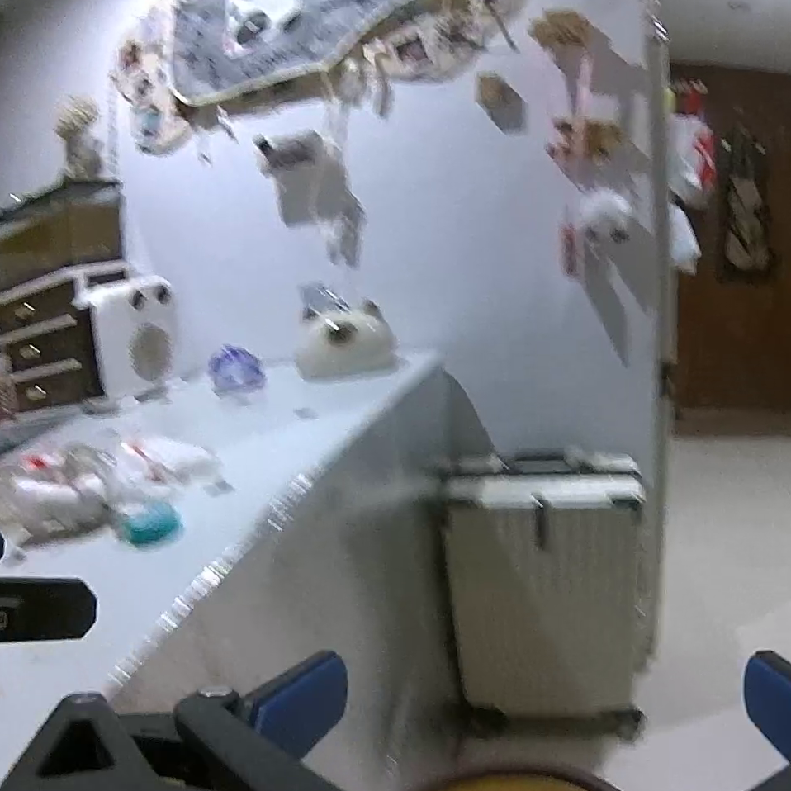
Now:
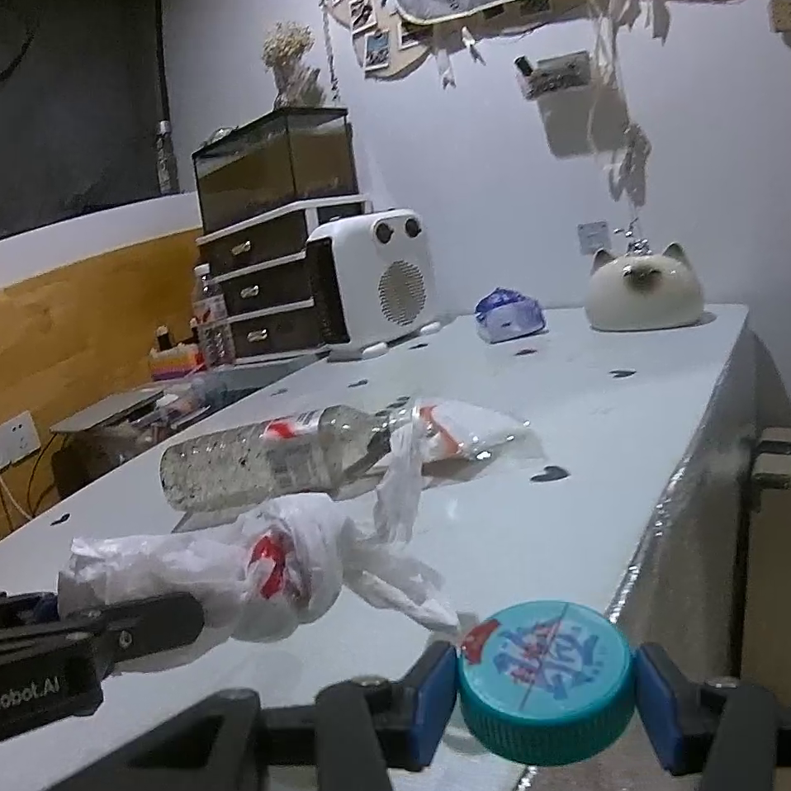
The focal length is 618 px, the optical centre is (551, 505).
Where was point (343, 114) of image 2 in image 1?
[117, 186]
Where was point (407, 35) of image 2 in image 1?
[177, 114]
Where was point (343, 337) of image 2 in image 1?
[100, 392]
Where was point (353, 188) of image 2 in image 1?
[119, 256]
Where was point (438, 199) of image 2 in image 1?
[193, 266]
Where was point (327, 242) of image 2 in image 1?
[89, 308]
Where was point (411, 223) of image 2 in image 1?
[162, 290]
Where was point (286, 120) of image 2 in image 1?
[68, 191]
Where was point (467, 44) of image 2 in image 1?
[224, 123]
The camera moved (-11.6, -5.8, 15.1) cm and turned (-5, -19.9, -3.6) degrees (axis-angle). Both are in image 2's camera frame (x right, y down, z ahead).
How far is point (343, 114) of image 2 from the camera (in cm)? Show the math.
Same point in image 1: (117, 186)
Lens distortion: too large to triangulate
Depth by eye ≈ 102.7 cm
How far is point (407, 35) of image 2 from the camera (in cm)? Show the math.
Same point in image 1: (177, 114)
Lens distortion: too large to triangulate
Depth by eye ≈ 91.7 cm
